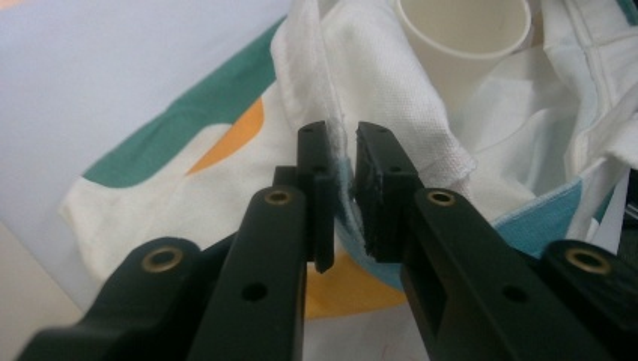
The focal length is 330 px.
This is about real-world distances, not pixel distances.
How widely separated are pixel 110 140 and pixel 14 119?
0.064m

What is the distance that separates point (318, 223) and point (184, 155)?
0.145m

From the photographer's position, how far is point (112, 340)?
0.139ft

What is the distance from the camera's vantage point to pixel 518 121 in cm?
25.5

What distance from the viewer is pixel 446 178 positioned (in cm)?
11.0

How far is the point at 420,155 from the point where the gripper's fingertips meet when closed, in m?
0.032

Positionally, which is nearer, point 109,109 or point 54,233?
point 54,233

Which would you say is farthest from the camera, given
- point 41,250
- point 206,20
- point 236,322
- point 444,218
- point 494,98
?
point 206,20

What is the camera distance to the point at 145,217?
0.177 metres

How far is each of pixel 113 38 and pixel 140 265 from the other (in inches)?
11.38

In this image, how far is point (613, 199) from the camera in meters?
0.268

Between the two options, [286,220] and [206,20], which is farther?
[206,20]

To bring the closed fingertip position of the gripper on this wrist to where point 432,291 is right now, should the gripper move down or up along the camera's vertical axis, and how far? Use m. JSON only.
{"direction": "down", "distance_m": 0.030}

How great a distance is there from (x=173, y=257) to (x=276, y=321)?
0.027 meters

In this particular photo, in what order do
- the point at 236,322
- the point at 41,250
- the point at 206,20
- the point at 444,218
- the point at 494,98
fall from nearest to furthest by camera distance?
the point at 236,322 < the point at 444,218 < the point at 41,250 < the point at 494,98 < the point at 206,20

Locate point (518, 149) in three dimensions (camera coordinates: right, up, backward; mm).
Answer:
(146, 23, -238)

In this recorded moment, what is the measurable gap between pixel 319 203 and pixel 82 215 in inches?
6.41

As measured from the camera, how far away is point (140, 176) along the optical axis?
7.62 inches

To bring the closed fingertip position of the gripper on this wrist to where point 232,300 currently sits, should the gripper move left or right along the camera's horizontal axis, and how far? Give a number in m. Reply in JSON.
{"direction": "left", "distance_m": 0.018}

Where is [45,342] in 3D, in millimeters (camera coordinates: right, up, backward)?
(-35, -21, -42)

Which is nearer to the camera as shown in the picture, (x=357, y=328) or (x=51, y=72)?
(x=357, y=328)

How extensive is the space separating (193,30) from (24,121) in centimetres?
14.8

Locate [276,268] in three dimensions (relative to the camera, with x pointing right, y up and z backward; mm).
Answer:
(-8, -16, -58)

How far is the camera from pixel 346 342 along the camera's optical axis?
0.185 meters

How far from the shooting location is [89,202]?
18.3 cm

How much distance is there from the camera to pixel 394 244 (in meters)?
0.090

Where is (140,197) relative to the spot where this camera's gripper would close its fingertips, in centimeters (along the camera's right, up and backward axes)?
(-10.6, -1.4, -7.7)
